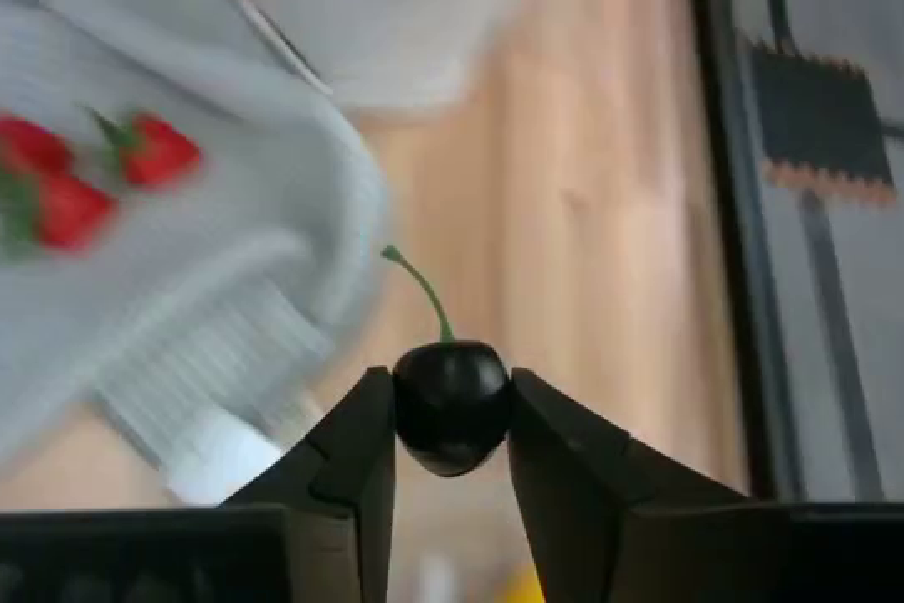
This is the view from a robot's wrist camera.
The real-world width of the red strawberry seen at (158, 156) is close to three centimetres.
Going straight from the grey waffle towel seen at (181, 324) to the thin stem seen at (389, 253) covers nine centimetres.
From where the picture was taken, the red strawberry seen at (158, 156) is about twenty-three centimetres away.
